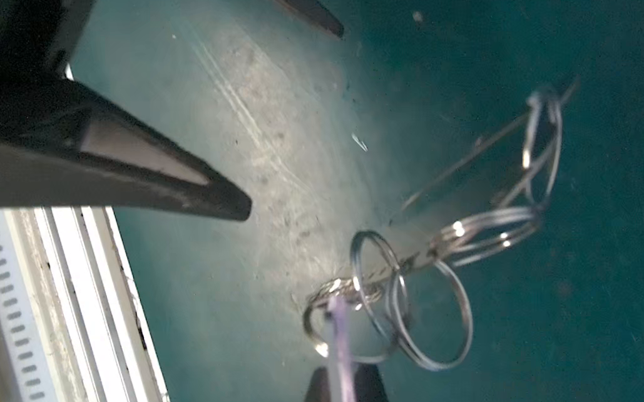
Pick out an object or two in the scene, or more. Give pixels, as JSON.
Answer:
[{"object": "key", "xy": [341, 341]}]

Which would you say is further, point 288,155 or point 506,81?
point 288,155

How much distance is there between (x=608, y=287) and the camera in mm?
234

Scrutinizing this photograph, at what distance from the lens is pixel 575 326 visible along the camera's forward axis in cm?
24.3

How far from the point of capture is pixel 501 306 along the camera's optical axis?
253mm

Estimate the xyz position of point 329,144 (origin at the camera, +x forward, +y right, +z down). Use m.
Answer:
(0.269, 0.005, -0.036)

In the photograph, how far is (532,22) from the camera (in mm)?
221

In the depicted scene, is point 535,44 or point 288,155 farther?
point 288,155

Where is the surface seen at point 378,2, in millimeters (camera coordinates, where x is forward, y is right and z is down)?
(244, 35, -115)

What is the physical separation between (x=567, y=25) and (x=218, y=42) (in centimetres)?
21.6

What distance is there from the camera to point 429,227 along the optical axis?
0.26m

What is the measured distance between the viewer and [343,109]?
262 millimetres

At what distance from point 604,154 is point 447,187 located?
0.08m

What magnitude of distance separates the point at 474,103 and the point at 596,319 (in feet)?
0.43

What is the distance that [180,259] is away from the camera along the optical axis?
0.32m

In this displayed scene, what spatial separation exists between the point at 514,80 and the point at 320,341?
19.5cm

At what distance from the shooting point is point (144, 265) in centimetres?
33.1

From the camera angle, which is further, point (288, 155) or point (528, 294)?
point (288, 155)
